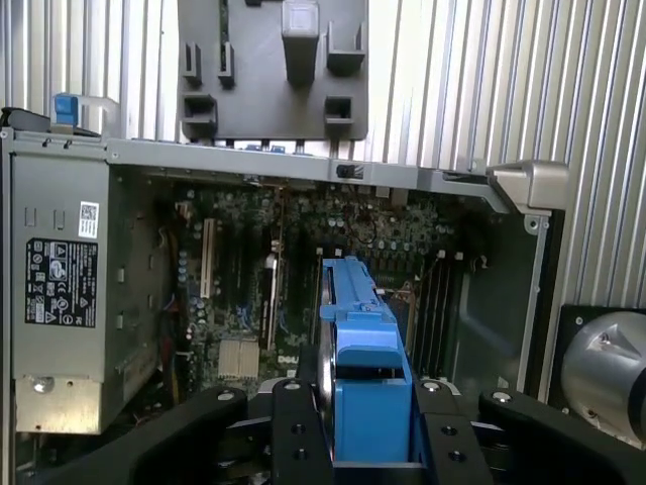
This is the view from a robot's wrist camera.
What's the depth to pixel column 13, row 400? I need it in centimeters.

30.0 cm

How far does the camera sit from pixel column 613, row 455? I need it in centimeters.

8.5 cm

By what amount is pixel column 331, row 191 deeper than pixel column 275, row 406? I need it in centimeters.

33.2 cm

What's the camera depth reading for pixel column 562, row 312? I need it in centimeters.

49.5 cm

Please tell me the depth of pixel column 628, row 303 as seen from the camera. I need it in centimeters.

50.0 cm

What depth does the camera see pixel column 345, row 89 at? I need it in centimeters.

44.1 cm

